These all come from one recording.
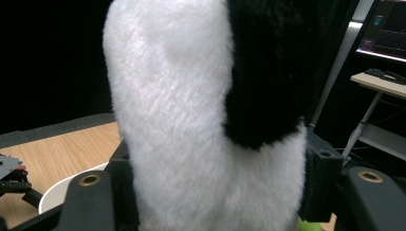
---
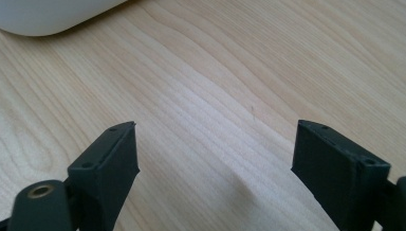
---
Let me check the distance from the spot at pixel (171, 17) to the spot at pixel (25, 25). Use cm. 9
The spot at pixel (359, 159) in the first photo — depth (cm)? 192
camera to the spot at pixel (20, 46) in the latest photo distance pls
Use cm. 14
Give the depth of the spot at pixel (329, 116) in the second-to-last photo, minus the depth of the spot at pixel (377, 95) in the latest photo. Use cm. 182
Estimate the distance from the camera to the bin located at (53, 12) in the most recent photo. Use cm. 12
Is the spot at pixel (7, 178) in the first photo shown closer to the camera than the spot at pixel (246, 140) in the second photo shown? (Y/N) N.
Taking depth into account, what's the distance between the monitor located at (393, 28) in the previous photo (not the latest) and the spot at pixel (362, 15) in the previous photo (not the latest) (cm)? 34
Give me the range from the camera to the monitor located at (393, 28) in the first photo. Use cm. 146
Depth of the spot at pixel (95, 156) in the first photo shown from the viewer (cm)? 51
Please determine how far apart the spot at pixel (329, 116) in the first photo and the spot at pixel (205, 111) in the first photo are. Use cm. 222
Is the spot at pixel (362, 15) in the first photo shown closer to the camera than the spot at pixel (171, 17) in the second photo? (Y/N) N.
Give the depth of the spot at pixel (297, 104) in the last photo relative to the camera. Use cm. 16
